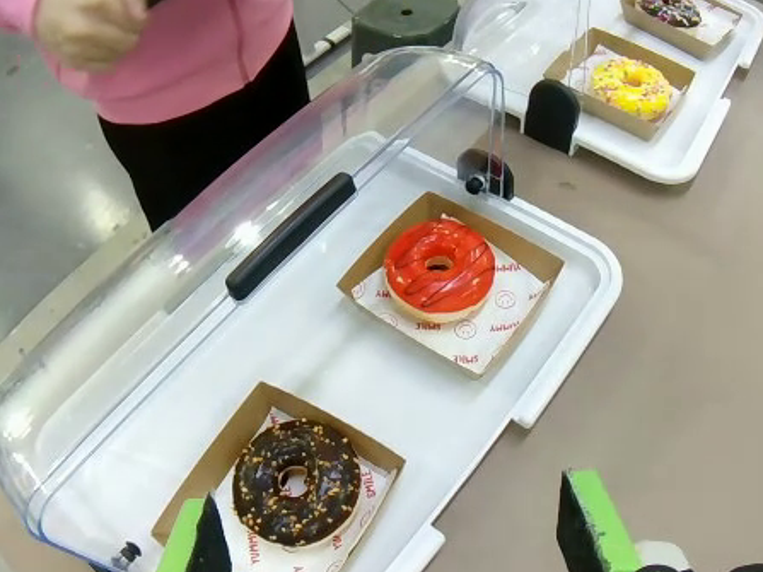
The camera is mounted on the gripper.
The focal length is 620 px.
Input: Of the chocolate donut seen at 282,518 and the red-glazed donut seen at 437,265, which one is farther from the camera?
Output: red-glazed donut
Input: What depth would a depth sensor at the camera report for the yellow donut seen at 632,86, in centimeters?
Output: 61.2
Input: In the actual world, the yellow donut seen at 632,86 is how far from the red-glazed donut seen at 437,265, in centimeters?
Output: 32.8
